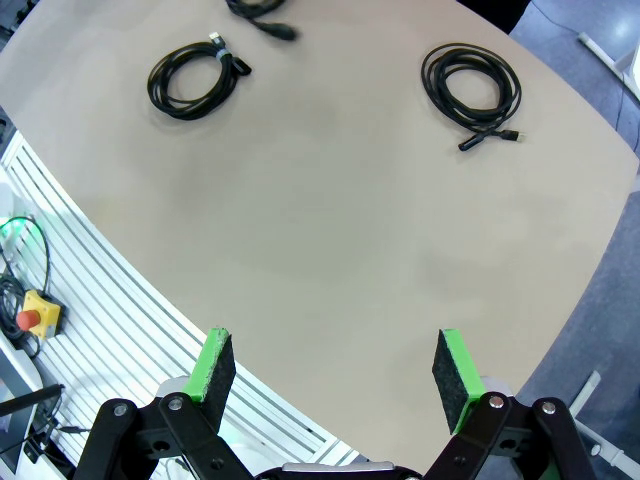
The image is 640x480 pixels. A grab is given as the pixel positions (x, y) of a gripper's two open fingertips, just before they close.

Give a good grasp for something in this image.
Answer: [[154, 114], [182, 90]]

